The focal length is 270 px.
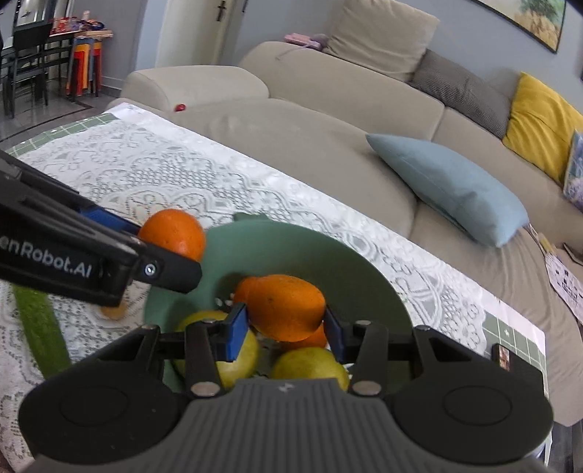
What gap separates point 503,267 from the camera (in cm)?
50.3

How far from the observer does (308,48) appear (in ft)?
3.620

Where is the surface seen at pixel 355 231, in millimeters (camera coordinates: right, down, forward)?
(102, -8, 430)

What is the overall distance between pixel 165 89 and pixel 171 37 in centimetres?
188.8

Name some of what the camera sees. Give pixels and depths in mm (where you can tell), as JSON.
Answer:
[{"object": "sofa", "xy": [327, 118]}, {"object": "cucumber", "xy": [39, 327]}, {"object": "blue cushion", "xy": [448, 184], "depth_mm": 550}]

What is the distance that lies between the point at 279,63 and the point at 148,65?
151.6cm

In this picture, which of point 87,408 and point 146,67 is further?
point 146,67

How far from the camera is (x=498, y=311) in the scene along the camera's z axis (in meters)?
0.380

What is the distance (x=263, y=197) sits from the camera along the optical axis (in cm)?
43.1

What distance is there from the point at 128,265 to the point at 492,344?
0.456 meters

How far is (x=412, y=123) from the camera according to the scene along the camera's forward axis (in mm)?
993

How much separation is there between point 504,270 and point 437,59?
0.993 metres

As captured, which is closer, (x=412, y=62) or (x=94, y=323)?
(x=94, y=323)

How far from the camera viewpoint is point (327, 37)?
1086mm

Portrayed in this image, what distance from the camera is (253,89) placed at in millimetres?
1064

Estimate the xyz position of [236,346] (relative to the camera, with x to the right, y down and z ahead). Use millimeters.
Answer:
(-22, 44, 102)

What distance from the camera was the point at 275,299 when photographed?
0.428 feet

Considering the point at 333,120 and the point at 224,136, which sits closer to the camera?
the point at 224,136
